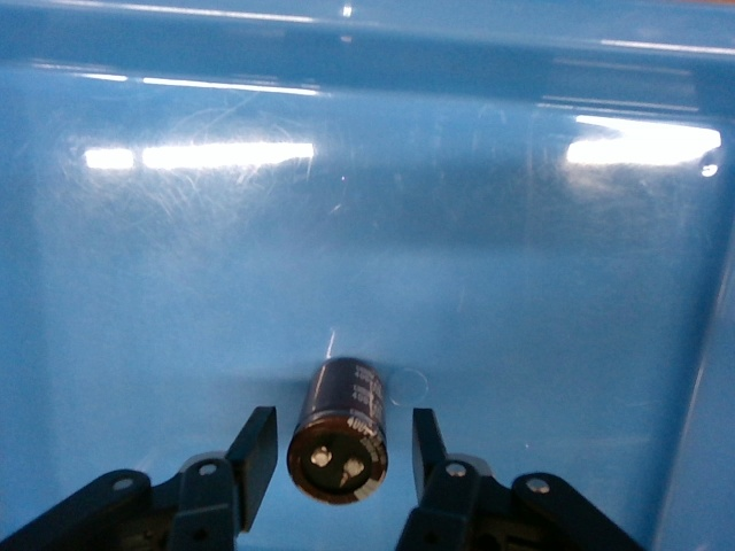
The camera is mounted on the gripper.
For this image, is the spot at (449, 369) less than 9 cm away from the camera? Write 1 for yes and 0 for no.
0
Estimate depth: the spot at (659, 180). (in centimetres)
About 15.9 cm
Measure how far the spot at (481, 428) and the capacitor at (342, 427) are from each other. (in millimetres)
About 76 mm
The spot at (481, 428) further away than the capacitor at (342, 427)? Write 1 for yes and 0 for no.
1
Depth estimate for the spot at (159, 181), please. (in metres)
About 0.159 m
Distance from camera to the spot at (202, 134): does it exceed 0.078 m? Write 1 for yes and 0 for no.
1
